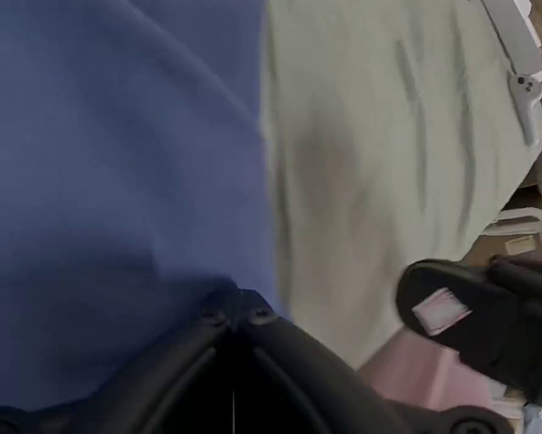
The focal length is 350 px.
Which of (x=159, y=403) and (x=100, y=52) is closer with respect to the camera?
(x=159, y=403)

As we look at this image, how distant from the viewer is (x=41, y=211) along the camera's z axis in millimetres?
100

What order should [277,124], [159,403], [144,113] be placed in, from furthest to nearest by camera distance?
[277,124], [144,113], [159,403]

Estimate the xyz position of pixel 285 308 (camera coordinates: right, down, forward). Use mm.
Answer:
(7, 41, 154)

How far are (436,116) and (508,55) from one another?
0.493 metres

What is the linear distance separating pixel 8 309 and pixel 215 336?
0.236 feet

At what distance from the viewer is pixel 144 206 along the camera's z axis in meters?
0.123

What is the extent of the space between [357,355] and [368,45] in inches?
7.85

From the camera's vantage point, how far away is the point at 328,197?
6.89 inches

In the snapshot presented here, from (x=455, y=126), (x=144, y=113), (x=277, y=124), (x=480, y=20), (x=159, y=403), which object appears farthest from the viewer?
(x=480, y=20)

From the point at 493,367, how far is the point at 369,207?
109 mm

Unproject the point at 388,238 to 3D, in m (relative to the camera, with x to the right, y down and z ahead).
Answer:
(0.070, 0.015, 0.203)

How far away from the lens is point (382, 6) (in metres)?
0.241

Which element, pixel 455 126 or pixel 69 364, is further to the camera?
pixel 455 126

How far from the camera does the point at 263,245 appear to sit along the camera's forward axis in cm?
14.9

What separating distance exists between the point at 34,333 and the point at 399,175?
0.212 meters

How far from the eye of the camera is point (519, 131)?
18.57 inches

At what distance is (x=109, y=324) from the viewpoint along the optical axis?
0.112 m

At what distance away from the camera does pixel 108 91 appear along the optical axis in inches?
4.55

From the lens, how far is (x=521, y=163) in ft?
1.451

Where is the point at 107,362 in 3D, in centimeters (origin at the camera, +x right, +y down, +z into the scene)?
(-5.6, 5.5, 11.0)

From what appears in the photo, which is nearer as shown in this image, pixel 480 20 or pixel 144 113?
pixel 144 113

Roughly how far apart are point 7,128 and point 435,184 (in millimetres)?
262
